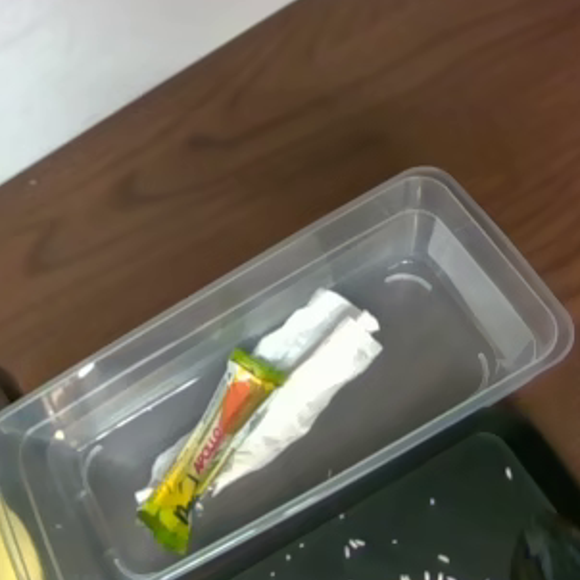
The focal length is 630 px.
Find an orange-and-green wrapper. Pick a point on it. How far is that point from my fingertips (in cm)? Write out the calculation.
Where the fingertips would meet: at (196, 561), depth: about 9.5 cm
Orange-and-green wrapper: at (252, 381), depth: about 42.4 cm
Ahead = object depth - fingertip depth = 42.4 - 9.5 = 32.9 cm
Right of the fingertips: about 3.7 cm
Down from the fingertips: about -0.2 cm
Straight-line distance = sqrt(ahead^2 + right^2 + down^2) = sqrt(32.9^2 + 3.7^2 + (-0.2)^2) = 33.1 cm
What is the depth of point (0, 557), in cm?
45.2
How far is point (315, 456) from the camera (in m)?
0.41
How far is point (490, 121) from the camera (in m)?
0.46
